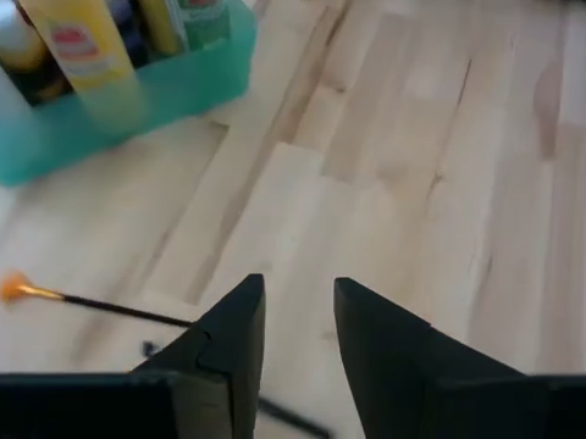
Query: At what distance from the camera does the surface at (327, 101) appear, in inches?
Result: ~14.2 in.
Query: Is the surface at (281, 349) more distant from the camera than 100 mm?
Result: Yes.
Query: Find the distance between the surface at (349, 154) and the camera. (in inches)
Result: ~13.2 in.
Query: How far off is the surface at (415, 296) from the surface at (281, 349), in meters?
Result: ~0.101 m.
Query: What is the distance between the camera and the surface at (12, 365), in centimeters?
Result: ~24.8 cm.
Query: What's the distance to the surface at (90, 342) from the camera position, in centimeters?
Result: ~25.7 cm.
